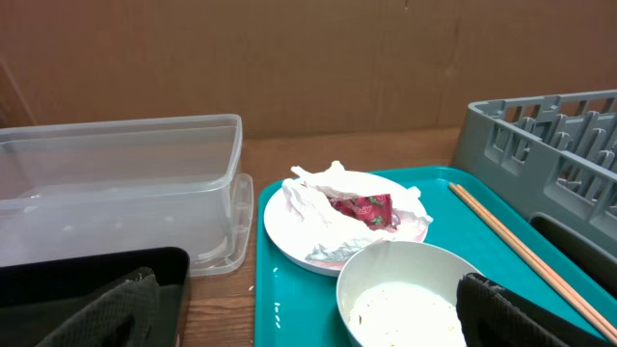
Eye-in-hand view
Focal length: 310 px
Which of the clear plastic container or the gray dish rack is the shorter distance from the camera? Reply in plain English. The gray dish rack is closer.
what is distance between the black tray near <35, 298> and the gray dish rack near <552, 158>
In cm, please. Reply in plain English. Roughly 52.1 cm.
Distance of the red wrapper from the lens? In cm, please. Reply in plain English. Roughly 30.6 cm.
